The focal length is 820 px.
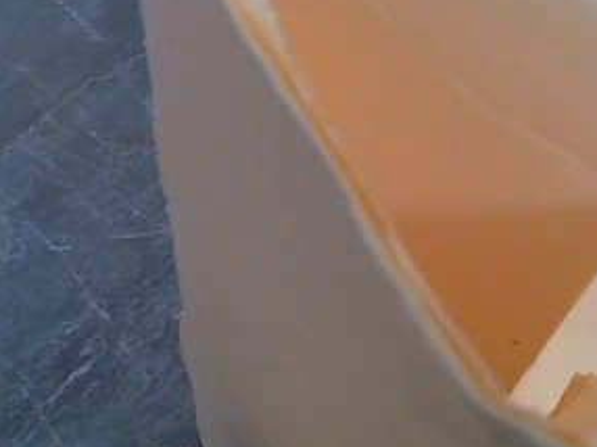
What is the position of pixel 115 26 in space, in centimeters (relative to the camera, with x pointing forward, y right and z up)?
(16.4, -3.6, 3.9)

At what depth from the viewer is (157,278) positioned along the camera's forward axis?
141 millimetres

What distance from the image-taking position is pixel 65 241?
141mm

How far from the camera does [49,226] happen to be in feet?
0.47

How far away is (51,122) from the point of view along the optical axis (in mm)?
151

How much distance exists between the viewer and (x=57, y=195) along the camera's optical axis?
0.14 m

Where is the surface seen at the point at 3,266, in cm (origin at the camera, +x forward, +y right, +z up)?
(13.7, -4.8, -0.7)

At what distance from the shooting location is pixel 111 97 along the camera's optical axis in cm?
15.6

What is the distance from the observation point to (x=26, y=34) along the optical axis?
0.520 ft

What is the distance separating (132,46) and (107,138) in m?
0.02

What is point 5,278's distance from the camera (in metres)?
0.14

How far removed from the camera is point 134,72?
0.16 meters

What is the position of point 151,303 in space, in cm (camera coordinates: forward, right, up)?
(13.9, -2.4, -1.3)
